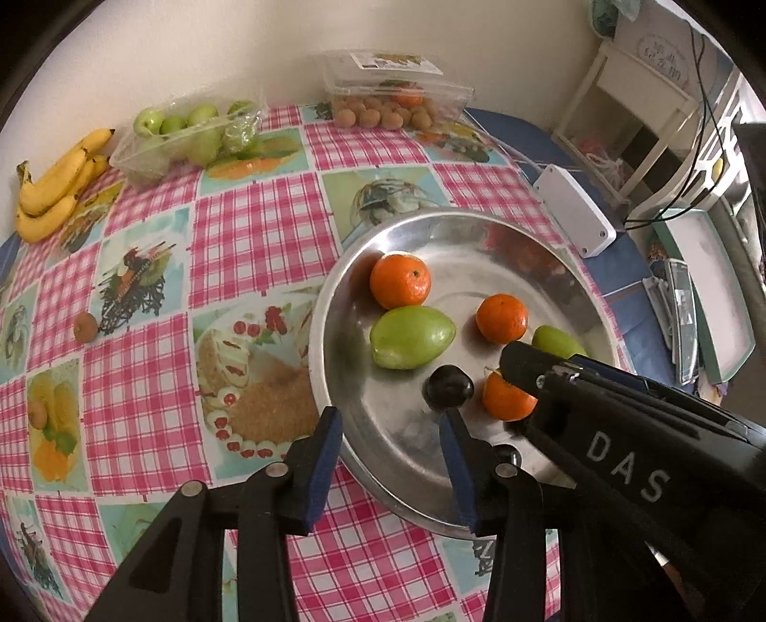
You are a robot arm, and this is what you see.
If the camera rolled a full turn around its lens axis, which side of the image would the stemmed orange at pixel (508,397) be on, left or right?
right
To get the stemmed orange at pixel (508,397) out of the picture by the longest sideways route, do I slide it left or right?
left
